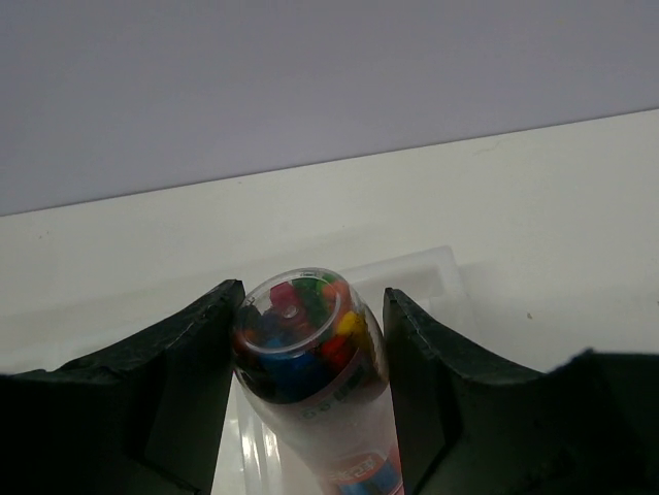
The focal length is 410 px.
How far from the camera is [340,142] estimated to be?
32.2cm

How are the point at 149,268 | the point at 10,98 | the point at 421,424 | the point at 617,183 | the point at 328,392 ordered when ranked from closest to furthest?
the point at 421,424, the point at 328,392, the point at 10,98, the point at 617,183, the point at 149,268

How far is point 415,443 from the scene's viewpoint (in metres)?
0.095

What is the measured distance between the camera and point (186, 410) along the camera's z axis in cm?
9.2

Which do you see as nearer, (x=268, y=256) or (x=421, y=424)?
(x=421, y=424)

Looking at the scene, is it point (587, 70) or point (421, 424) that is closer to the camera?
point (421, 424)

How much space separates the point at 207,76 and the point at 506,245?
0.770 feet

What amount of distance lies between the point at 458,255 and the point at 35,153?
12.83 inches

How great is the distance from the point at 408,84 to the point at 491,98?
6.4cm

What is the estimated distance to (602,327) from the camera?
0.262m

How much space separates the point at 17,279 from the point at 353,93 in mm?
337

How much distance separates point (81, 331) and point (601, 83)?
43.7 cm

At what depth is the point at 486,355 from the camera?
8.6 cm

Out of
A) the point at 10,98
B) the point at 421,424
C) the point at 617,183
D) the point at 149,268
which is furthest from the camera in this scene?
the point at 149,268

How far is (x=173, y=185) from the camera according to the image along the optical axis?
36.2 cm

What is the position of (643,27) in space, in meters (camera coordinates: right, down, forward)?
(0.188, -0.132, 0.242)

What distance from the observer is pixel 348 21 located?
232mm

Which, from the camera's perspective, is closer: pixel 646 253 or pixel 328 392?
pixel 328 392

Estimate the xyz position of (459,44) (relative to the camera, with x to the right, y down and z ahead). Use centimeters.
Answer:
(7.9, -12.3, 24.5)

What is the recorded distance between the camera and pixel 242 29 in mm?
233

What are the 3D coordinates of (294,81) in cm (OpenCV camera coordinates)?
(-2.3, -10.8, 26.4)

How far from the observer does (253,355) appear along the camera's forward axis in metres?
0.121

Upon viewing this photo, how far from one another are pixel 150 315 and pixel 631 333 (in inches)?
13.64
